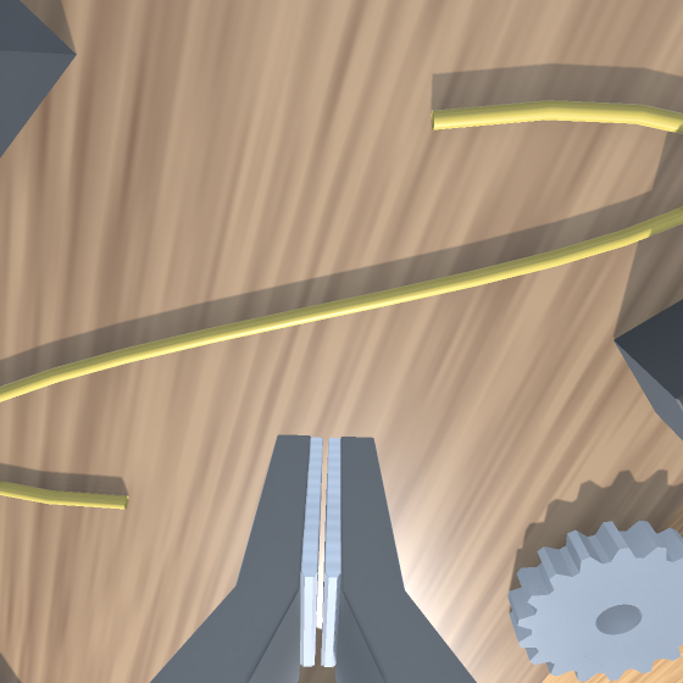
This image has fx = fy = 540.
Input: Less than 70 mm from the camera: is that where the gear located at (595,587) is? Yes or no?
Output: No
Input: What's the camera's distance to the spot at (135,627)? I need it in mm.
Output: 172
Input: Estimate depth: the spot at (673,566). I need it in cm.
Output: 15.1
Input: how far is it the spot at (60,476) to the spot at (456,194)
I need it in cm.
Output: 12.3
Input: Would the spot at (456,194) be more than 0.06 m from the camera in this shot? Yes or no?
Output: Yes
